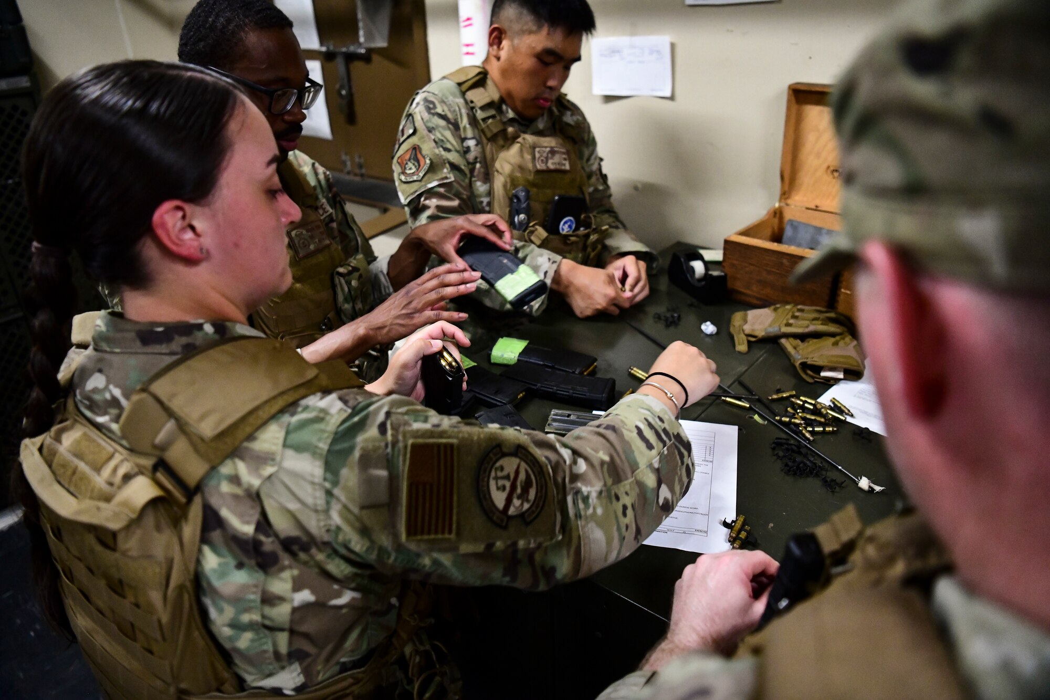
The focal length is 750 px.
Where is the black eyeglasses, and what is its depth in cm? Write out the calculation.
Pixel: (281, 94)
Opposite edges: (208, 69), (316, 100)
Size in pixels = √((316 − 208)² + (100 − 69)²) = 112 px
Physical size ≈ 15.8 cm
Depth = focal length × physical size ÷ size in pixels = 750 × 15.8 ÷ 112 = 105.8 cm
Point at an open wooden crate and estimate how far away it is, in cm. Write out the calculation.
Pixel: (798, 203)
Opposite edges: (766, 304), (825, 85)
Size in pixels = √((825 − 766)² + (304 − 85)²) = 227 px
Physical size ≈ 41.2 cm
Depth = focal length × physical size ÷ size in pixels = 750 × 41.2 ÷ 227 = 136.1 cm
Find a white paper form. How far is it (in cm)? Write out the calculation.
Pixel: (704, 493)
Opposite edges: (690, 551), (721, 425)
Size in pixels = √((721 − 690)² + (551 − 425)²) = 130 px
Physical size ≈ 14.3 cm
Depth = focal length × physical size ÷ size in pixels = 750 × 14.3 ÷ 130 = 82.5 cm
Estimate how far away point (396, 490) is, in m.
0.580
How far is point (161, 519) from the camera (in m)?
0.564
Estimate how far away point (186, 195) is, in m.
0.605
